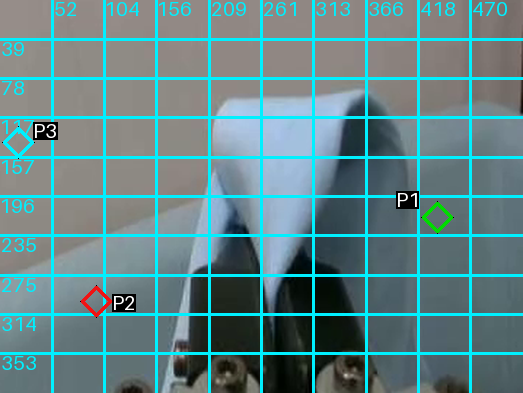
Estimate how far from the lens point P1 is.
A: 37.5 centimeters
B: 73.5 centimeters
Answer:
B: 73.5 centimeters
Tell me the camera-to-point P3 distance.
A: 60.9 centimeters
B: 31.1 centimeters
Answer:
A: 60.9 centimeters
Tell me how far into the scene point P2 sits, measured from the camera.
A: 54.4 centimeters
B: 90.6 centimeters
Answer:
A: 54.4 centimeters
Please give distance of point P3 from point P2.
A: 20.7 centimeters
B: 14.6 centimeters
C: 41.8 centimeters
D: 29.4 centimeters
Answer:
A: 20.7 centimeters
